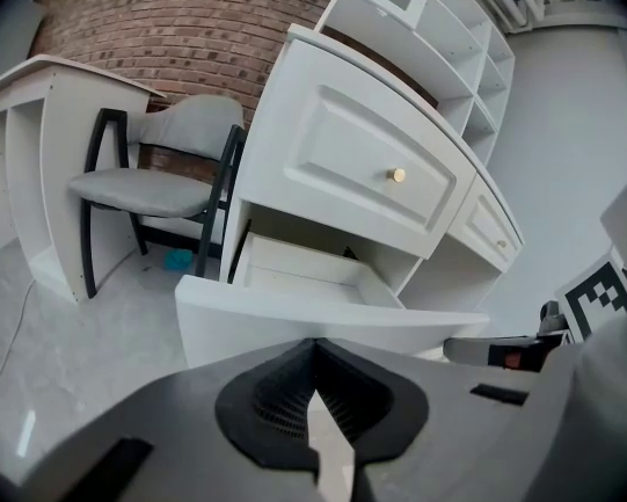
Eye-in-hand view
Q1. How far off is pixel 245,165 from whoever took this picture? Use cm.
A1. 19.6 centimetres.

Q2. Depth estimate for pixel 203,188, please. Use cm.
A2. 46.0 centimetres.

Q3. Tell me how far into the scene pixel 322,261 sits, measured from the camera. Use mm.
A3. 420 millimetres.

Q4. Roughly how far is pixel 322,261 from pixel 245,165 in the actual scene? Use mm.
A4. 281 millimetres.

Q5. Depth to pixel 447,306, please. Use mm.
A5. 749 millimetres.

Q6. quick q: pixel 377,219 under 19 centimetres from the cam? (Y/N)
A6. N.

